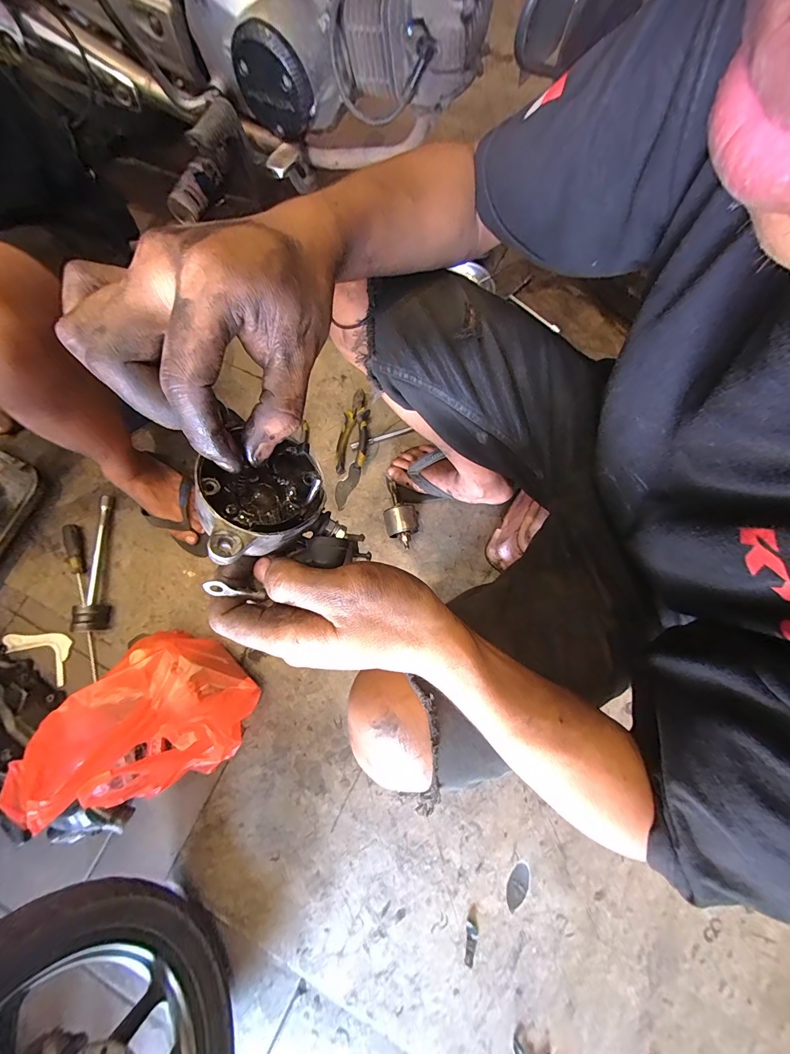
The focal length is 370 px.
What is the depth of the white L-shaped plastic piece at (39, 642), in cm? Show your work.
Edges: (1, 639), (65, 681)
Actual size ≈ 15.0 cm
Size in pixels = √((65 − 1)² + (681 − 639)²) = 77 px
Depth = focal length × actual size ÷ size in pixels = 370 × 15.0 ÷ 77 = 72.1 cm
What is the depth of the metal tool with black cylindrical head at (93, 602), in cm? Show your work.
Edges: (103, 495), (100, 631)
Actual size ≈ 26.9 cm
Size in pixels = √((103 − 100)² + (631 − 495)²) = 136 px
Depth = focal length × actual size ÷ size in pixels = 370 × 26.9 ÷ 136 = 73.2 cm
